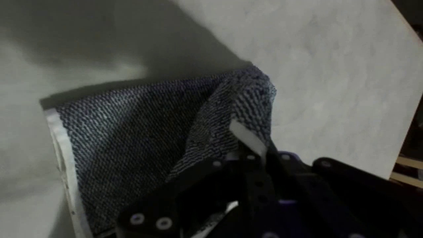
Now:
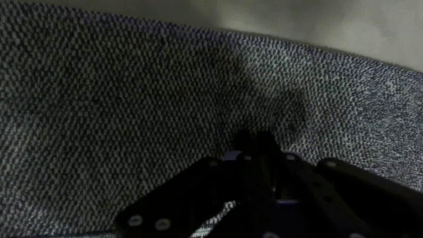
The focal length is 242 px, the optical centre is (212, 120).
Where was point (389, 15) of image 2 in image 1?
[316, 43]
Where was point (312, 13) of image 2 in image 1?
[278, 49]
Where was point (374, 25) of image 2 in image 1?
[308, 50]
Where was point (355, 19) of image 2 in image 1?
[299, 49]
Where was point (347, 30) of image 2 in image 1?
[295, 56]
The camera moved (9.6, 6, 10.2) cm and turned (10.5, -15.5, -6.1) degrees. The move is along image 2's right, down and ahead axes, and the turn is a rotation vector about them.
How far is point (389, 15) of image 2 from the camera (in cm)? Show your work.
In image 1: (316, 43)
Lens distortion: small
With the camera's turn undone = (316, 43) rotated by (-10.5, 15.5, 6.1) degrees = (406, 97)
Parallax in y = 97 - 15 = 82 px
Pixels from centre = 97 - 120 = -23 px
Depth = (focal length · move down - pixels from centre · move ahead) / parallax = (242 · 6 - (-23) · 10.2) / 82 = (1452 - (-234.6)) / 82 = 1686.6 / 82 = 20.6 cm
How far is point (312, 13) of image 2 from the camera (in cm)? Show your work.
In image 1: (278, 49)
Lens distortion: small
With the camera's turn undone = (278, 49) rotated by (-10.5, 15.5, 6.1) degrees = (358, 101)
Parallax in y = 101 - 13 = 88 px
Pixels from centre = 101 - 120 = -19 px
Depth = (focal length · move down - pixels from centre · move ahead) / parallax = (242 · 6 - (-19) · 10.2) / 88 = (1452 - (-193.8)) / 88 = 1645.8 / 88 = 18.7 cm
